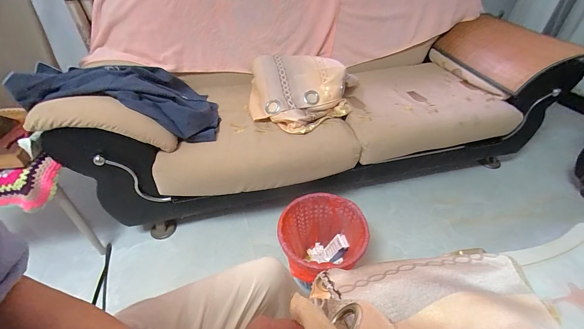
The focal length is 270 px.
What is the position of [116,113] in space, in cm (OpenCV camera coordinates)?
(-53.9, -15.8, 82.7)

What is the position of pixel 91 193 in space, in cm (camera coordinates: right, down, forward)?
(-81.8, 11.7, 109.8)

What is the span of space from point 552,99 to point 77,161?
1.893m

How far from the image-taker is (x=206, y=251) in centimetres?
112.9

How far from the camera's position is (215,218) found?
1.200m

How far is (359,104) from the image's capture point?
1.162 meters

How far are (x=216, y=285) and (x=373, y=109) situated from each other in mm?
907

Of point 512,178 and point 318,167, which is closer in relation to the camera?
point 318,167

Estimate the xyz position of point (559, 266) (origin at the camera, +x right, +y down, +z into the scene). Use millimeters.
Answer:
(582, 221, 586)

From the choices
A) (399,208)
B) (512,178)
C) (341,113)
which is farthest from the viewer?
(512,178)

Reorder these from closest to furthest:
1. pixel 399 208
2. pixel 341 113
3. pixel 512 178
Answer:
pixel 341 113, pixel 399 208, pixel 512 178

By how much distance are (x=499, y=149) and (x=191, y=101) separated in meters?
1.436

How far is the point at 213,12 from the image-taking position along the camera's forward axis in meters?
1.129

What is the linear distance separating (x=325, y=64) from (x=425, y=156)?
633 millimetres

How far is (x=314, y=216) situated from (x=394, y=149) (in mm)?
411

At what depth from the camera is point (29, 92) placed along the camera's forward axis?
775 millimetres

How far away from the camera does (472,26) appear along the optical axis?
4.712ft

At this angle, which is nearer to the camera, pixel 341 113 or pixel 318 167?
pixel 318 167

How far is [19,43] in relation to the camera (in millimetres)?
917

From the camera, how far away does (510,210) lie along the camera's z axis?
4.044 feet

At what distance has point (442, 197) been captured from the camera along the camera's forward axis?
1.305 m

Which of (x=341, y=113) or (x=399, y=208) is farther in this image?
(x=399, y=208)

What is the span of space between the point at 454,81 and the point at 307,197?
0.998 meters
